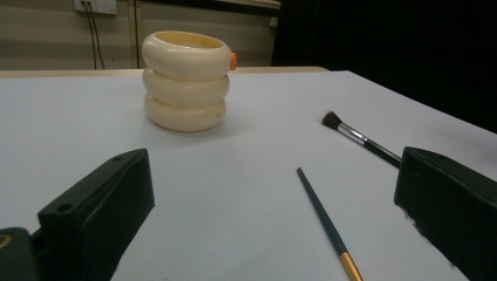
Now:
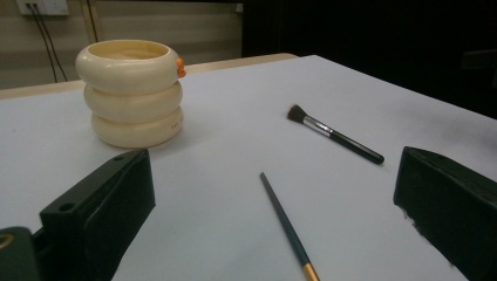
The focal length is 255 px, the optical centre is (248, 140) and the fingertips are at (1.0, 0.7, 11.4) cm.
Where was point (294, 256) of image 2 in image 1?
[331, 244]
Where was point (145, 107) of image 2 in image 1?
[197, 93]
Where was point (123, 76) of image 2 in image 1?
[183, 61]
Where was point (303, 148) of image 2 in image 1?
[337, 151]
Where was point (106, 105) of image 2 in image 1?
[163, 88]
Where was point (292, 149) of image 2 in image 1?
[327, 151]
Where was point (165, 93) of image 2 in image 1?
[216, 82]
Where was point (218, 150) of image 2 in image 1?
[257, 143]
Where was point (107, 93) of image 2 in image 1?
[166, 75]
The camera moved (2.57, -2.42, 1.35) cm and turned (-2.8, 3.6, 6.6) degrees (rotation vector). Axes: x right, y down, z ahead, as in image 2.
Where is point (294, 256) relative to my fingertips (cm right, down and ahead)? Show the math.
Match in image 1: (331, 244)
Lens distortion: small
Corrected for the turn = (331, 244) rotated by (2.8, -3.6, -6.6) degrees = (323, 219)
Disparity in y = 219 − 256 = -37 px
Pixels from centre = 219 − 140 = 79 px
Depth = (focal length × move down − pixels from centre × move ahead) / disparity = (255 × (-2.42) − 79 × 1.35) / (-37) = (-617.1 − 106.65) / (-37) = -723.75 / (-37) = 19.6 cm
Right of the camera = (x − centre x) × depth / focal length = (294 − 248) × 19.6 / 255 = 3.5 cm
Down from the camera = (y − centre y) × depth / focal length = (256 − 140) × 19.6 / 255 = 8.9 cm
Offset = (right, down, depth) − fingertips = (3.5, 8.9, 19.6) − (1.0, 0.7, 11.4) = (2.5, 8.2, 8.2) cm
Would the fingertips close on that exact spot? no
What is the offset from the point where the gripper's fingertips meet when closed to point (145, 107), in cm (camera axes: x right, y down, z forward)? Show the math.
Match in image 1: (197, 93)
Lens distortion: small
Corrected for the turn = (197, 93) rotated by (2.8, -3.6, -6.6) degrees = (174, 86)
Disparity in x = 174 − 145 = 29 px
Pixels from centre = 174 − 248 = -74 px
Depth = (focal length × move right − pixels from centre × move ahead) / disparity = (255 × 2.57 − (-74) × 1.35) / 29 = (655.35 − (-99.9)) / 29 = 755.25 / 29 = 26.0 cm
Right of the camera = (x − centre x) × depth / focal length = (145 − 248) × 26.0 / 255 = -10.5 cm
Down from the camera = (y − centre y) × depth / focal length = (107 − 140) × 26.0 / 255 = -3.4 cm
Offset = (right, down, depth) − fingertips = (-10.5, -3.4, 26.0) − (1.0, 0.7, 11.4) = (-11.5, -4.1, 14.6) cm
Would the fingertips close on that exact spot? no
